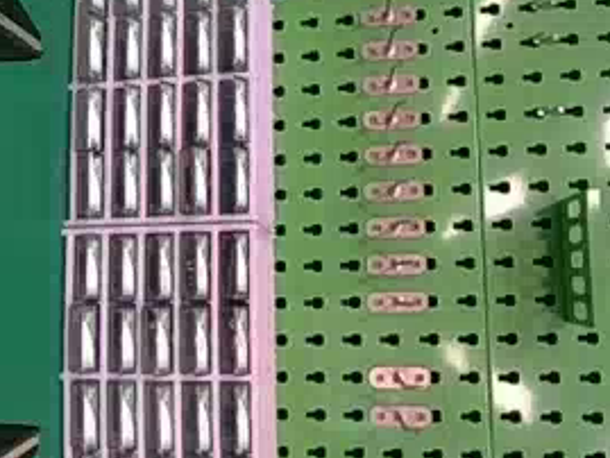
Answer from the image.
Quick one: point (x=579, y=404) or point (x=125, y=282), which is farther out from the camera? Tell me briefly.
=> Between point (x=579, y=404) and point (x=125, y=282), the one that lies farther from the camera is point (x=579, y=404).
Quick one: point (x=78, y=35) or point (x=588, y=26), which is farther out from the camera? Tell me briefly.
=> Between point (x=78, y=35) and point (x=588, y=26), the one that lies farther from the camera is point (x=588, y=26).
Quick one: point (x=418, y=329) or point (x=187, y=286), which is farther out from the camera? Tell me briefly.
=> Between point (x=418, y=329) and point (x=187, y=286), the one that lies farther from the camera is point (x=418, y=329).
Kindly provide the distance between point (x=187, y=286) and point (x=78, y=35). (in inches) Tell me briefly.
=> The segment joining point (x=187, y=286) and point (x=78, y=35) has a length of 12.8 inches.
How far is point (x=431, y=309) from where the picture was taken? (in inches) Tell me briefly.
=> Relative to the camera, point (x=431, y=309) sits at a depth of 25.8 inches.
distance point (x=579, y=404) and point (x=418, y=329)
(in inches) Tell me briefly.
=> distance from point (x=579, y=404) to point (x=418, y=329) is roughly 8.6 inches
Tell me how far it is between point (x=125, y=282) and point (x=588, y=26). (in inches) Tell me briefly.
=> As the crow flies, point (x=125, y=282) to point (x=588, y=26) is 26.9 inches.
